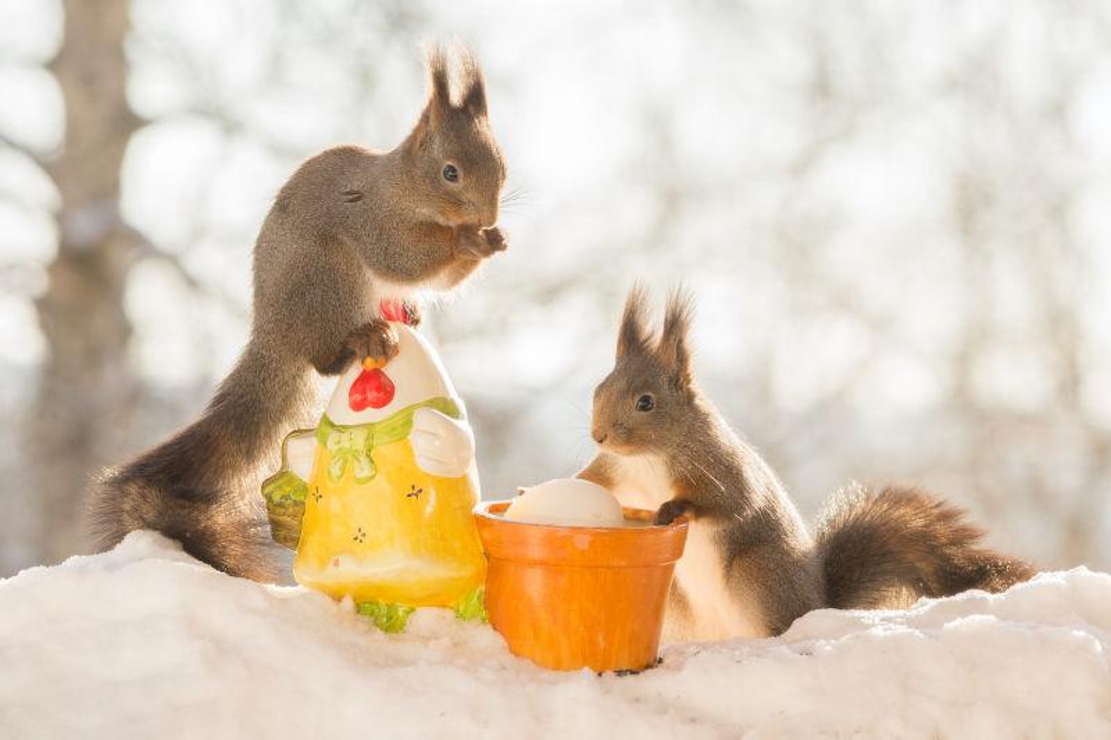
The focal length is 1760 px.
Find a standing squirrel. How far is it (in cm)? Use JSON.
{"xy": [320, 315], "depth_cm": 88.3}
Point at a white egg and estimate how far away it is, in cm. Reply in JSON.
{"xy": [567, 504], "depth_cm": 79.6}
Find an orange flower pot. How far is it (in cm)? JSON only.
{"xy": [578, 587], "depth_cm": 78.1}
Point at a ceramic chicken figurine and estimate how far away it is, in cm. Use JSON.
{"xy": [385, 490], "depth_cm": 81.0}
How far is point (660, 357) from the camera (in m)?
0.962
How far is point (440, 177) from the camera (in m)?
0.900
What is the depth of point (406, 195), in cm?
90.8
